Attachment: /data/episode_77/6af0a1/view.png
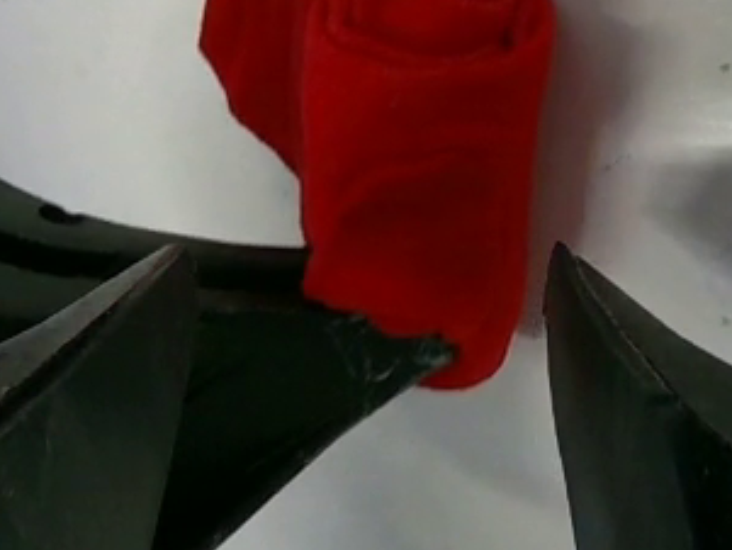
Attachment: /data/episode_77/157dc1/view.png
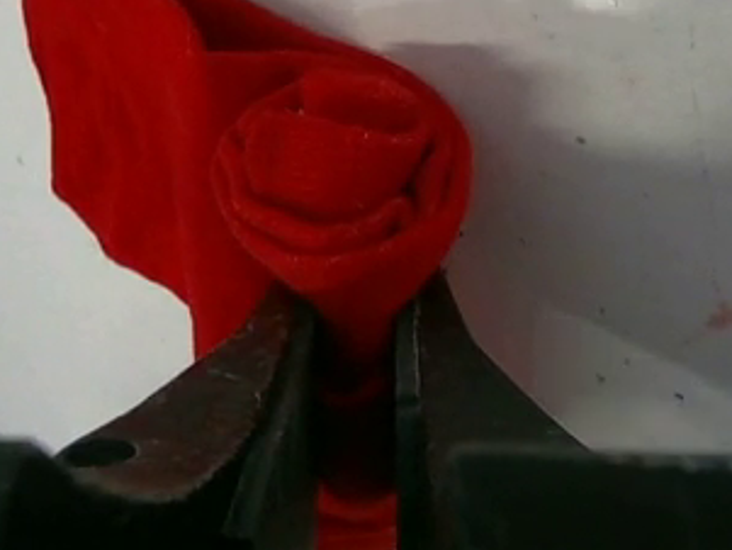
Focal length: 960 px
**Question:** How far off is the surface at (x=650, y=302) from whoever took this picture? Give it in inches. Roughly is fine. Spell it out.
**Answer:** Five inches.

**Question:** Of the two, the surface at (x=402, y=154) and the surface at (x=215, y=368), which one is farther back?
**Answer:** The surface at (x=402, y=154).

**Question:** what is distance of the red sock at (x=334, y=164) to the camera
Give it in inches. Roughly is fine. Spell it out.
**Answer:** Five inches.

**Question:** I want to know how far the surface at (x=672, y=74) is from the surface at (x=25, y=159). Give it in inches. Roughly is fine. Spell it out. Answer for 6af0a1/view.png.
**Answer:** Seventeen inches.

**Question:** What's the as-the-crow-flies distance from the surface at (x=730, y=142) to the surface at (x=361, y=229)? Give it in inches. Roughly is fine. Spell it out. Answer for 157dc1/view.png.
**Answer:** Two inches.

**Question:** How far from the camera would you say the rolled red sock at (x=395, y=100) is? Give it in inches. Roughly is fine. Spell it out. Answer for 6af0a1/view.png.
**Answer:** Six inches.

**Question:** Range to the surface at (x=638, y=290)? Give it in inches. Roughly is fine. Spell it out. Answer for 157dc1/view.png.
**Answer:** Five inches.

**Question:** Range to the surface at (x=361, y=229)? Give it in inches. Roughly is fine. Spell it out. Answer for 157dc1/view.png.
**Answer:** Five inches.

